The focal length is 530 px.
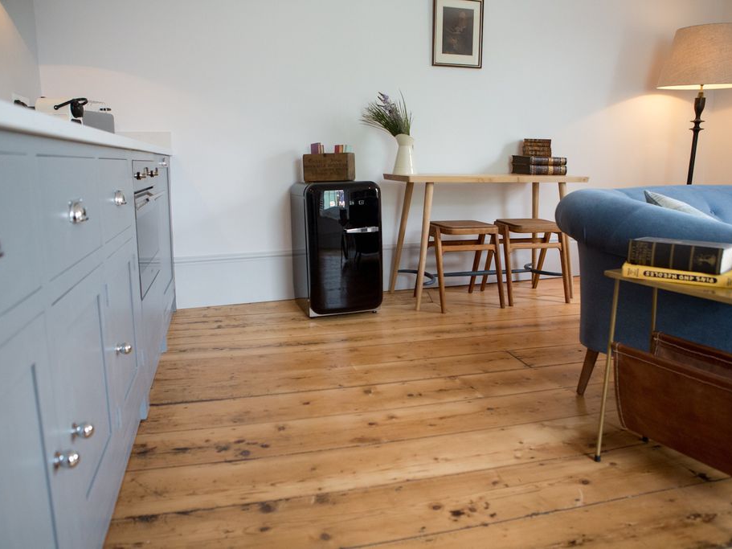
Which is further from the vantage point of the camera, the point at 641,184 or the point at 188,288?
the point at 641,184

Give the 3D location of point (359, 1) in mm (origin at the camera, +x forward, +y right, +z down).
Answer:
(3197, -40, -1659)

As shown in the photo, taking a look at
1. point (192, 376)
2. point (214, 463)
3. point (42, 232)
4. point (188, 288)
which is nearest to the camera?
point (42, 232)

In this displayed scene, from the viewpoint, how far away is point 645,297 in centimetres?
162

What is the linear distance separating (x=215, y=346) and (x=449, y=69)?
7.61 feet

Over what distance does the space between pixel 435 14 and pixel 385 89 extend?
1.89 feet

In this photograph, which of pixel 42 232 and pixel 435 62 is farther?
pixel 435 62

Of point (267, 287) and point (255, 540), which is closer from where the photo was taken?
point (255, 540)

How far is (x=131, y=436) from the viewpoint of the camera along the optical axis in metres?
1.51

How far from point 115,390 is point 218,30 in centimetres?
239

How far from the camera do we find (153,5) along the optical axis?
286 centimetres

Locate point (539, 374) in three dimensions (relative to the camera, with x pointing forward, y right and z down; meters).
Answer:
(2.18, 0.71, 0.41)

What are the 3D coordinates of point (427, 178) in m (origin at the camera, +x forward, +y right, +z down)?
(2.99, 0.35, -0.55)

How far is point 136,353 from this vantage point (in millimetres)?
1593

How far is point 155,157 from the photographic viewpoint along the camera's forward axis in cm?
234

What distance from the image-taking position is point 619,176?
403cm

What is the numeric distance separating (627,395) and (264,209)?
232cm

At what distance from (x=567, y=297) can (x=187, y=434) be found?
2485 millimetres

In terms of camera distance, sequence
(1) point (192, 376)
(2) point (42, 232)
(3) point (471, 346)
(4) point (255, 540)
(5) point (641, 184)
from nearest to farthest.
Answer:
1. (2) point (42, 232)
2. (4) point (255, 540)
3. (1) point (192, 376)
4. (3) point (471, 346)
5. (5) point (641, 184)

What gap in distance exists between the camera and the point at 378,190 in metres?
2.87

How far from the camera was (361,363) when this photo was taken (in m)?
2.31

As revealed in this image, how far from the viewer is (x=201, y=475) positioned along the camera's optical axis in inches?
57.7

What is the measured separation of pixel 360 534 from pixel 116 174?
1147 mm
